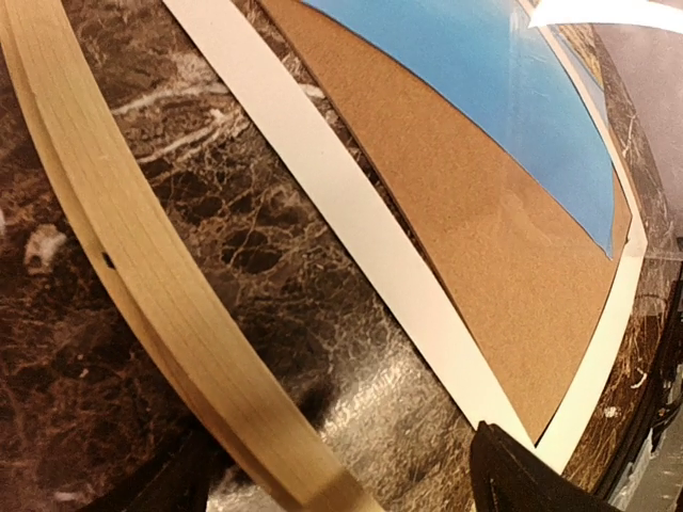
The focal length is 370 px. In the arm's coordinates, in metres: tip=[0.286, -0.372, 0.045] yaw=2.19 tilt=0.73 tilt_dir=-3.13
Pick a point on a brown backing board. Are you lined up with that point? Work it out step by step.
Brown backing board: at (525, 276)
Spot straight below the gripper: (308, 429)
Gap right in the picture ≈ 0.125 m
Gap up in the picture ≈ 0.055 m
Picture right, in the arm's axes = (cos(yaw), sin(yaw)) = (cos(2.19), sin(2.19)) = (-0.580, 0.814)
Picture up, in the arm's axes = (-sin(yaw), cos(yaw)) = (-0.814, -0.580)
Move = gap right × picture right + gap up × picture up = 0.125 × (-0.580, 0.814) + 0.055 × (-0.814, -0.580) = (-0.117, 0.070) m
Target = tip + move = (0.286, -0.372) + (-0.117, 0.070) = (0.169, -0.302) m
Length of the move = √((-0.117)² + 0.070²) = 0.136 m
Lined up (within 0.02 m)? 0.136 ≥ 0.02, so no
